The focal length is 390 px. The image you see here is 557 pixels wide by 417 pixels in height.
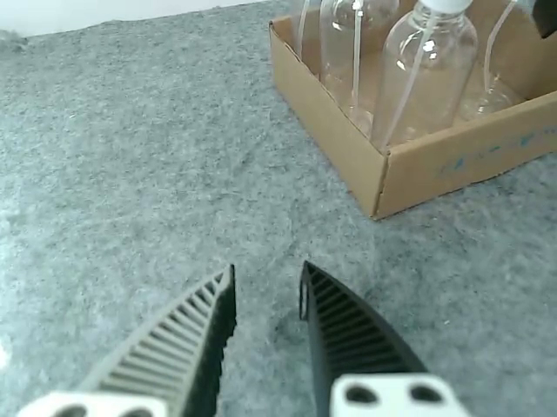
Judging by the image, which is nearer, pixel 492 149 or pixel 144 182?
pixel 492 149

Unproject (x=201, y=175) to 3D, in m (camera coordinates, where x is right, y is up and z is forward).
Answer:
(-0.052, 0.024, 0.267)

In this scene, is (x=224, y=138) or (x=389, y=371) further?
(x=224, y=138)

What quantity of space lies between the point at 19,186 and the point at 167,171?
0.350 feet

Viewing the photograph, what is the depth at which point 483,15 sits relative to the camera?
30.2 cm

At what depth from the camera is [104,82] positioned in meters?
0.353

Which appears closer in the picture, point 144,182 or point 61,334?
point 61,334

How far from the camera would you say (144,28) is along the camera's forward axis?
40.9 cm

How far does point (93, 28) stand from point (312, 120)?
29.5 cm

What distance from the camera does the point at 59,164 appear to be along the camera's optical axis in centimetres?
28.9

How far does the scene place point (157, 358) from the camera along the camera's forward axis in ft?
0.283

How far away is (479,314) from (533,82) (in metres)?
0.186

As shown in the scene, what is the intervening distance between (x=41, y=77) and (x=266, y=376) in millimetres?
349

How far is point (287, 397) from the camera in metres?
0.178

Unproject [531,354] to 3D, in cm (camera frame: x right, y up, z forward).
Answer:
(11.8, -6.6, 18.2)

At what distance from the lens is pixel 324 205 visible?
0.243m

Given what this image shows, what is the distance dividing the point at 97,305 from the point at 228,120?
162 mm

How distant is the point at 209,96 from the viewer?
1.063ft

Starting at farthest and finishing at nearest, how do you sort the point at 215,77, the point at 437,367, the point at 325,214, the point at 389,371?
1. the point at 215,77
2. the point at 325,214
3. the point at 437,367
4. the point at 389,371

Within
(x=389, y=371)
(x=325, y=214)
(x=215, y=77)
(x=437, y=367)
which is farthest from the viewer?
(x=215, y=77)

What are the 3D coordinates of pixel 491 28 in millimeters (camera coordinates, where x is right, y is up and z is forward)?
(162, 139, 299)

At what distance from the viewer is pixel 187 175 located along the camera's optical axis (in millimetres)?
268

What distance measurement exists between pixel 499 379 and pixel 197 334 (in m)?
0.152
